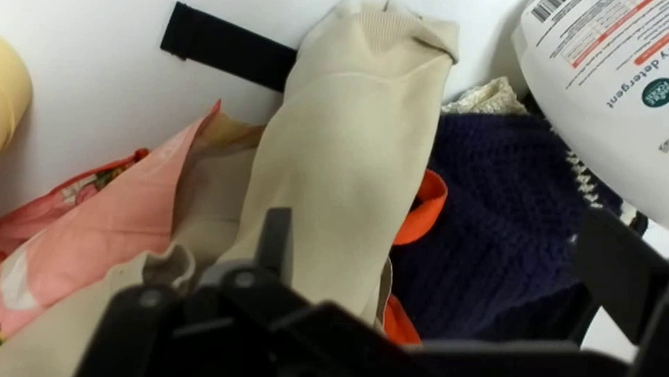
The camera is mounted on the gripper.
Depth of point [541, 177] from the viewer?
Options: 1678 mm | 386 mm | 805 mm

386 mm

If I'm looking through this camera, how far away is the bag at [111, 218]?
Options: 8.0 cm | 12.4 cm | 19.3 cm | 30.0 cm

30.0 cm

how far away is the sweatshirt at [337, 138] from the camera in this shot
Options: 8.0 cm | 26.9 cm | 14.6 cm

26.9 cm

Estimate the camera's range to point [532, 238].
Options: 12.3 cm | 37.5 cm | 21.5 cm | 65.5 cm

37.5 cm

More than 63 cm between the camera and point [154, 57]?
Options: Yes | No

No

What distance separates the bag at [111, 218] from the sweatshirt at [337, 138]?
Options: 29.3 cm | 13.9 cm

13.9 cm

